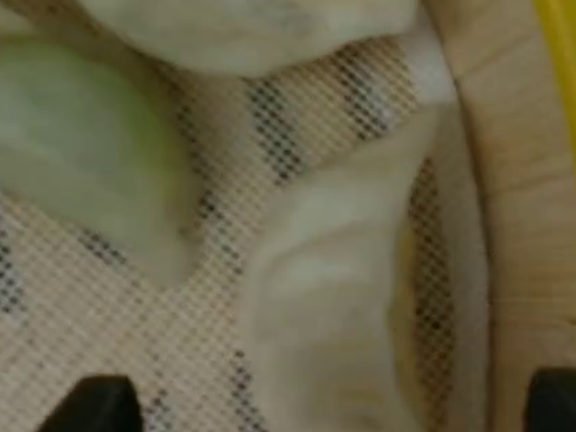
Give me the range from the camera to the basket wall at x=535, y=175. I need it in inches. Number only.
6.2
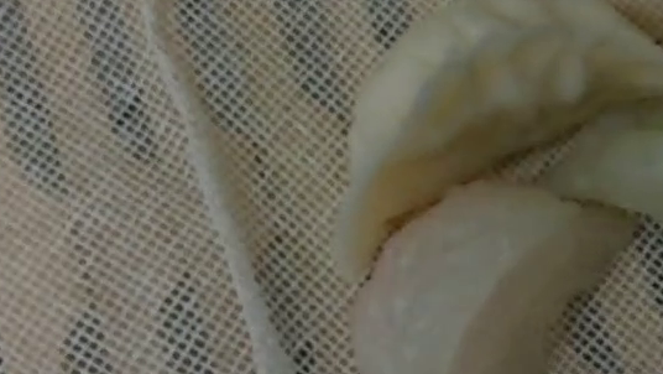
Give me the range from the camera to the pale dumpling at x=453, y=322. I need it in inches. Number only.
5.7
